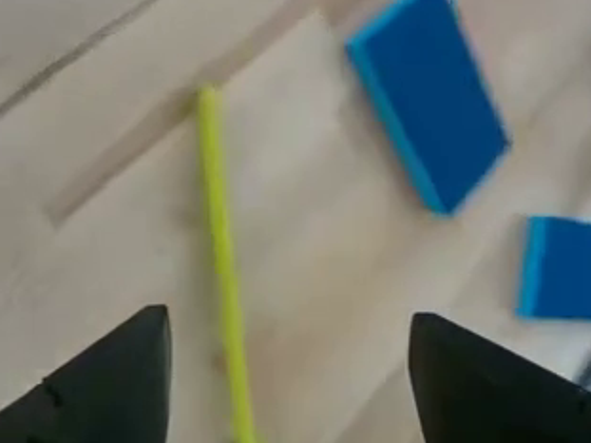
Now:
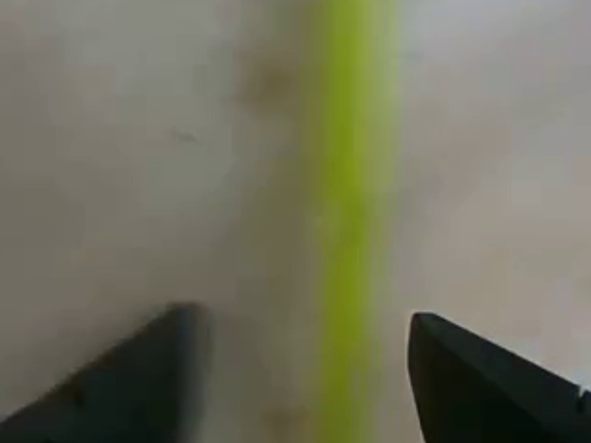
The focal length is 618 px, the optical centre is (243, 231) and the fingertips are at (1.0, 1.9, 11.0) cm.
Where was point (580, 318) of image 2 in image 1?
[363, 290]
